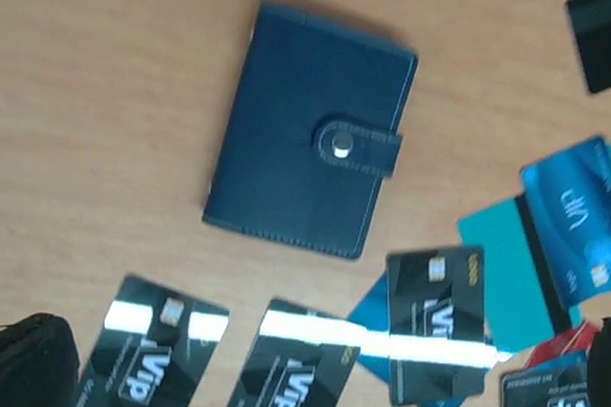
For the blue chip card at (573, 188) to be centred across the width of the image, it must move to the left.
Which way the navy card holder at (311, 143) moves to reach the blue chip card at (573, 188), left or right in the image: right.
If the robot picked up the blue chip card at (573, 188), it would carry it to the black VIP card at (160, 334) by moving it to the left in the frame.
The blue chip card at (573, 188) is the target; the vertical direction the black VIP card at (160, 334) needs to travel in the image is up.
Sliding the black VIP card at (160, 334) over to the navy card holder at (311, 143) would move it in the image in this vertical direction: up.
